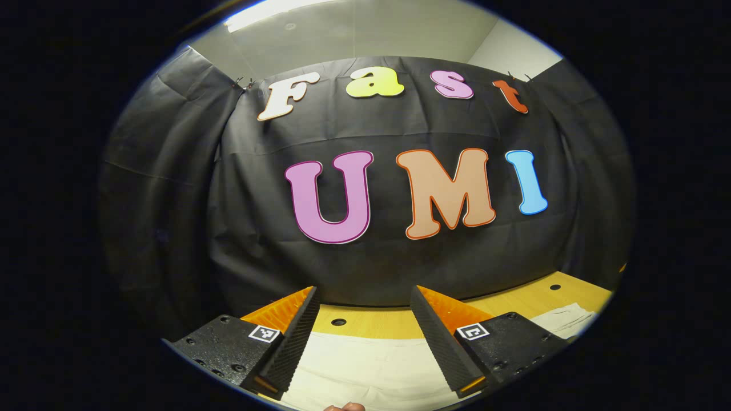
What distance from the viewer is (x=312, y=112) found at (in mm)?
564

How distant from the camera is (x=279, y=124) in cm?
57.3

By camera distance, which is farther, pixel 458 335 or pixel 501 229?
pixel 501 229

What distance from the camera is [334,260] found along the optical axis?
577 millimetres

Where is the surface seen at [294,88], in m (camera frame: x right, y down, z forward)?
(-0.302, -0.592, 0.572)

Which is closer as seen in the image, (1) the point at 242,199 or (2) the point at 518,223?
(2) the point at 518,223

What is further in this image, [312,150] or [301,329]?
[312,150]

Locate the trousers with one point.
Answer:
(365, 365)

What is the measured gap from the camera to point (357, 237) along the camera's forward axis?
56.0cm

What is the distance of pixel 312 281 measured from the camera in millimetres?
602

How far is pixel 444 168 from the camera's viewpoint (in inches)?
20.26

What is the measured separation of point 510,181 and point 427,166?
32.3 centimetres

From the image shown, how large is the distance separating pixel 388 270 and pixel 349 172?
1.225ft

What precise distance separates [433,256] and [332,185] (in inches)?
16.15

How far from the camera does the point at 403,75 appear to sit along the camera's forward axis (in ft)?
1.751

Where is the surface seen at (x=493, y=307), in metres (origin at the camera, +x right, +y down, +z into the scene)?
(0.436, 0.375, 0.417)

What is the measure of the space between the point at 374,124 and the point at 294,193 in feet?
1.230

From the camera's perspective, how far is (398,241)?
54.9cm
